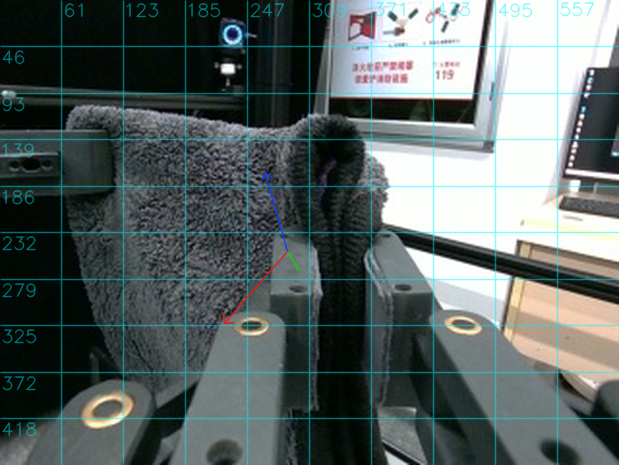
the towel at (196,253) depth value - 139 millimetres.
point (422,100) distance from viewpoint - 1287 millimetres.
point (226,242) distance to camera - 131 millimetres.
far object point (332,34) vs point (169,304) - Point (332,34).
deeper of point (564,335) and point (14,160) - Point (564,335).
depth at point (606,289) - 819 millimetres.
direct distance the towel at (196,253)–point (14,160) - 73 millimetres.
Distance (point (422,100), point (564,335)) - 794 millimetres.
